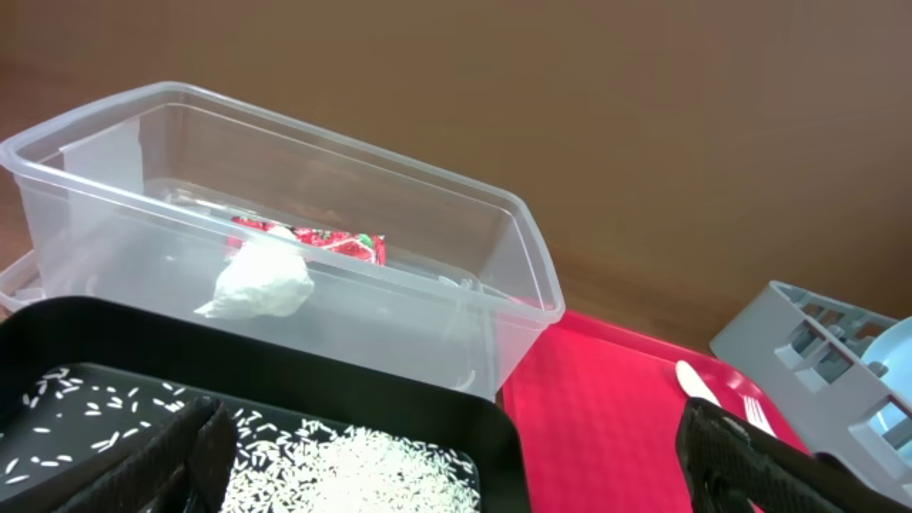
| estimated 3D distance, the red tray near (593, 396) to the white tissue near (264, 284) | 27.8 centimetres. |
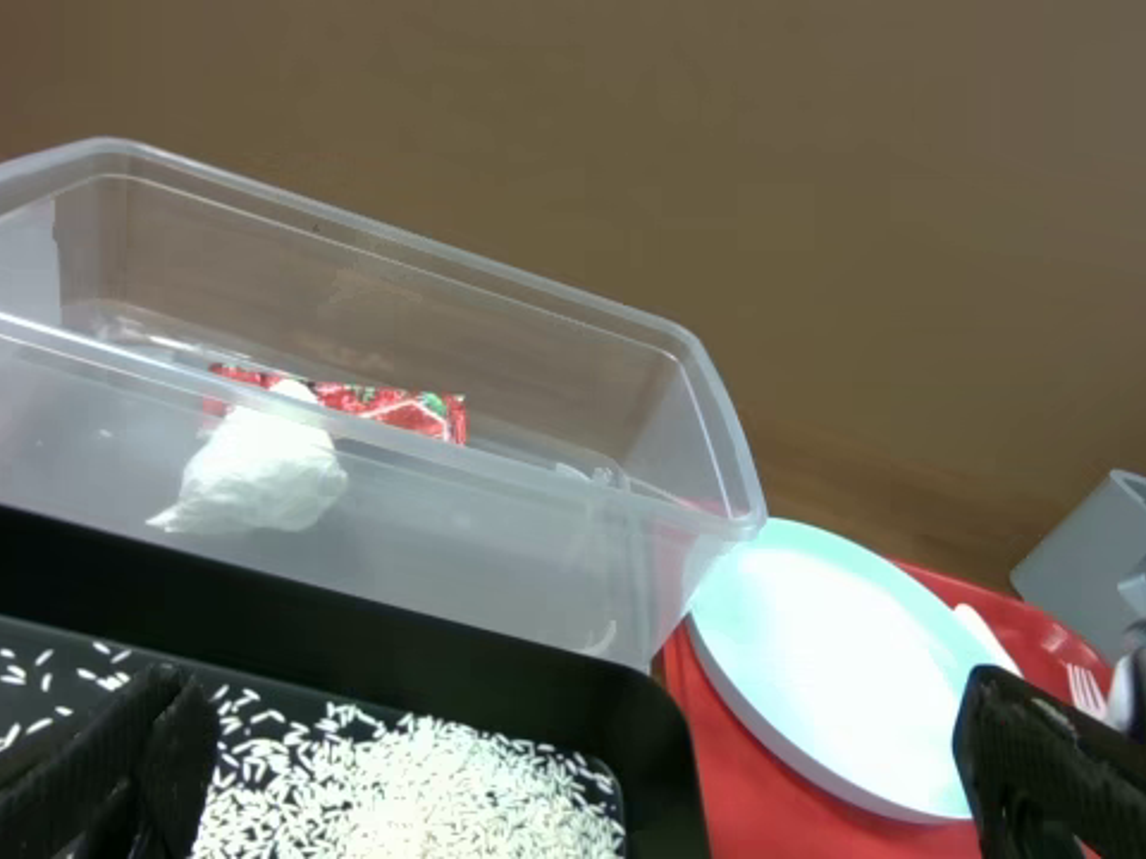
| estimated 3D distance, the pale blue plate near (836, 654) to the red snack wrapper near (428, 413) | 24.7 centimetres. |
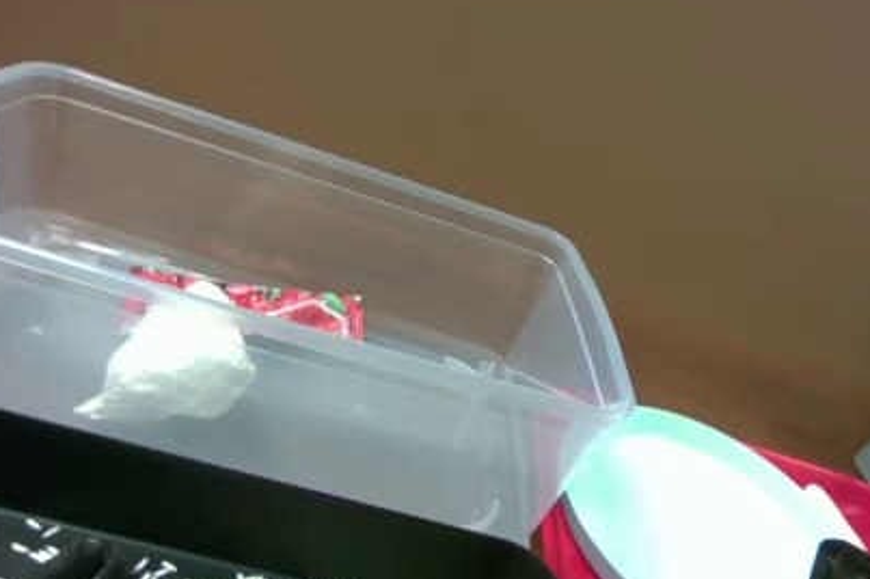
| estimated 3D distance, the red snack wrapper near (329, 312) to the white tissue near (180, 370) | 16.8 centimetres. |
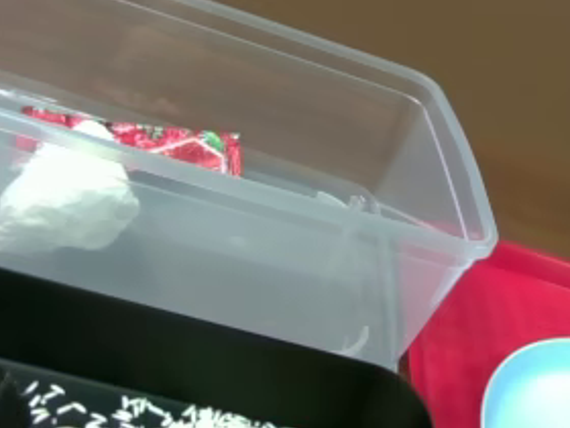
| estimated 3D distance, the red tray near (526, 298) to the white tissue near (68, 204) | 30.4 centimetres. |
